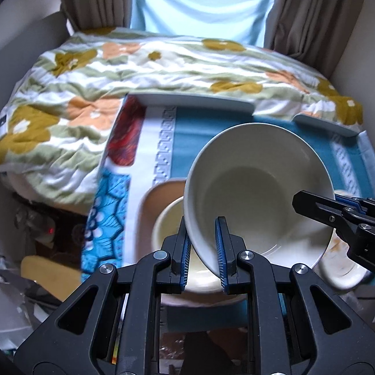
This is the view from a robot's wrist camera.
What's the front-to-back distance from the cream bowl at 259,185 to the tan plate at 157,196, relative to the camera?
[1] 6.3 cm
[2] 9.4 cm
[1] 6.3 cm

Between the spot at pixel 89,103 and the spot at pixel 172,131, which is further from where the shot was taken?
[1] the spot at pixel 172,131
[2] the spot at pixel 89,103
[2] the spot at pixel 89,103

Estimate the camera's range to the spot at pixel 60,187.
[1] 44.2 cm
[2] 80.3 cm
[1] 44.2 cm

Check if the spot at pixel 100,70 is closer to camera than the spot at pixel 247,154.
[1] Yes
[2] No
[2] No

